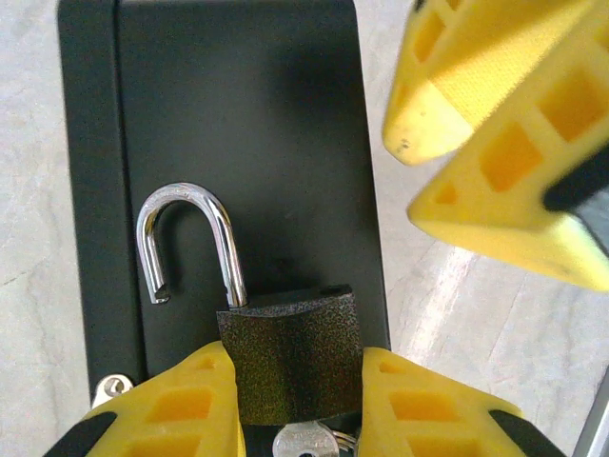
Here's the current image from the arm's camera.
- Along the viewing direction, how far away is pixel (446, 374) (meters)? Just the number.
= 0.29
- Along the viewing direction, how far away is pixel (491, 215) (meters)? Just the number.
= 0.06
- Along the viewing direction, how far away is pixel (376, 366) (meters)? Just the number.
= 0.08
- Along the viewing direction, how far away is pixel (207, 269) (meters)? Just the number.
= 0.10
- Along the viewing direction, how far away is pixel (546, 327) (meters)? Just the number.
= 0.29
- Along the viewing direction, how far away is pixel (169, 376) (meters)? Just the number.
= 0.08
